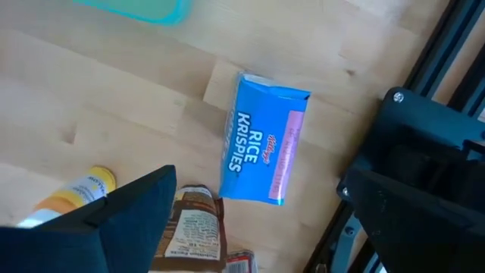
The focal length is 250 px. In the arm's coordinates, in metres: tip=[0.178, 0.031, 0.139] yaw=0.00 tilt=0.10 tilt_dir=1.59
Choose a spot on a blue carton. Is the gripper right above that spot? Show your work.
Blue carton: pixel (265, 117)
Going straight down, the gripper lands at: (260, 154)
Offset right in the picture ≈ 0.002 m
Offset up in the picture ≈ 0.021 m
Picture right, in the arm's axes = (cos(yaw), sin(yaw)) = (cos(0.00), sin(0.00)) = (1.000, 0.000)
Picture up, in the arm's axes = (-sin(yaw), cos(yaw)) = (0.000, 1.000)
Move = offset right × picture right + offset up × picture up = 0.002 × (1.000, 0.000) + 0.021 × (0.000, 1.000) = (0.002, 0.021) m
Goal = tip + move = (0.178, 0.031) + (0.002, 0.021) = (0.180, 0.052) m
Length of the move = √(0.002² + 0.021²) = 0.021 m
Lined up (within 0.02 m)? 0.021 ≥ 0.02, so no
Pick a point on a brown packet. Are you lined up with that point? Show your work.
Brown packet: pixel (192, 246)
Going straight down, the gripper lands at: (260, 154)
Offset right in the picture ≈ -0.049 m
Offset up in the picture ≈ -0.088 m
Picture right, in the arm's axes = (cos(yaw), sin(yaw)) = (cos(0.00), sin(0.00)) = (1.000, 0.000)
Picture up, in the arm's axes = (-sin(yaw), cos(yaw)) = (0.000, 1.000)
Move = offset right × picture right + offset up × picture up = -0.049 × (1.000, 0.000) + (-0.088) × (0.000, 1.000) = (-0.049, -0.088) m
Goal = tip + move = (0.178, 0.031) + (-0.049, -0.088) = (0.129, -0.057) m
Length of the move = √((-0.049)² + (-0.088)²) = 0.101 m
Lined up (within 0.02 m)? 0.101 ≥ 0.02, so no
